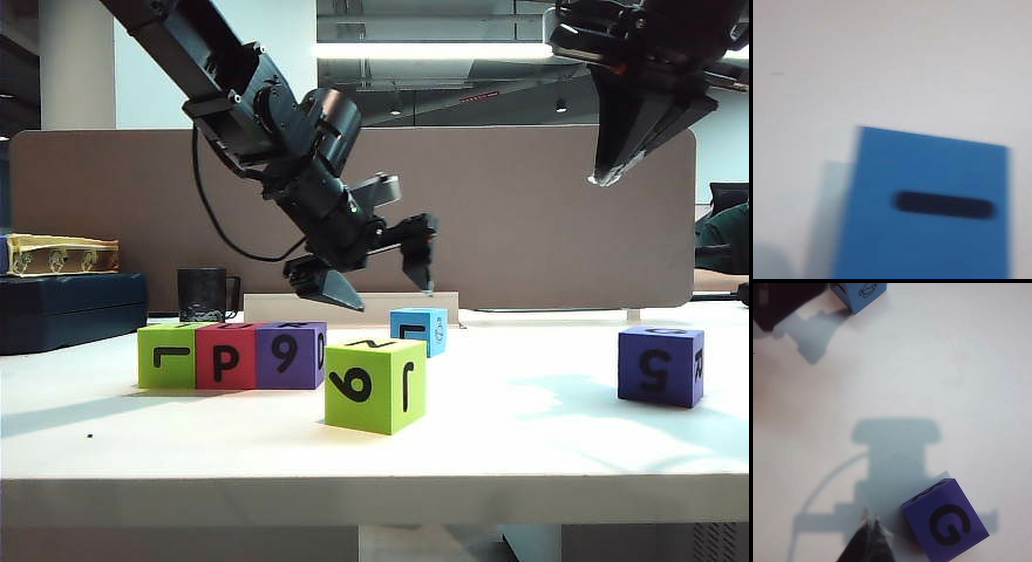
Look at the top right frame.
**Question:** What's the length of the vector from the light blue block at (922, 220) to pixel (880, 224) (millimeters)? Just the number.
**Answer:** 12

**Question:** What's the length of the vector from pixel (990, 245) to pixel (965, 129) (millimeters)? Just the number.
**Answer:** 84

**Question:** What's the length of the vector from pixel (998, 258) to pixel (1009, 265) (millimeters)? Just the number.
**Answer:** 3

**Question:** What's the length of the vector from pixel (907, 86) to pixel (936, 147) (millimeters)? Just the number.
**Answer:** 76

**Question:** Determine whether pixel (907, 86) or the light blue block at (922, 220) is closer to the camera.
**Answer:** light blue block at (922, 220)

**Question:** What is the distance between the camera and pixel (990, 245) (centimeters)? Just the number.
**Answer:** 12.7

